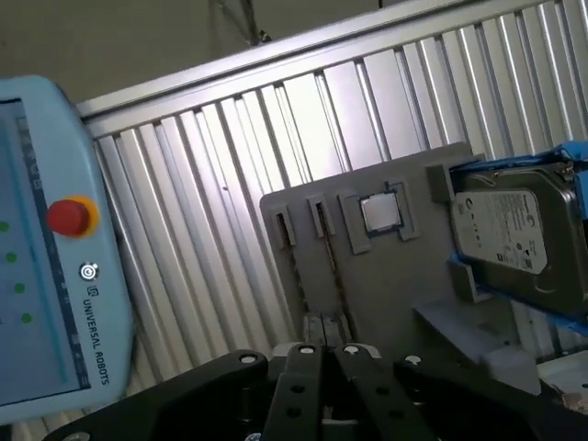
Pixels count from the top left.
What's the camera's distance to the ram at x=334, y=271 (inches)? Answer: 13.6 inches.
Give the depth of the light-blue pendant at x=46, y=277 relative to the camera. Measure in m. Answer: 0.316 metres.
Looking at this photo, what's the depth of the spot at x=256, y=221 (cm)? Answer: 34.9 centimetres.
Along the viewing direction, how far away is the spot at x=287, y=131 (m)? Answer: 0.342 metres.
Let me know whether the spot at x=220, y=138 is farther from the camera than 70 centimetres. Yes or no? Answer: No.
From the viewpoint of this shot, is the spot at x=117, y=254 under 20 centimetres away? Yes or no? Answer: No.
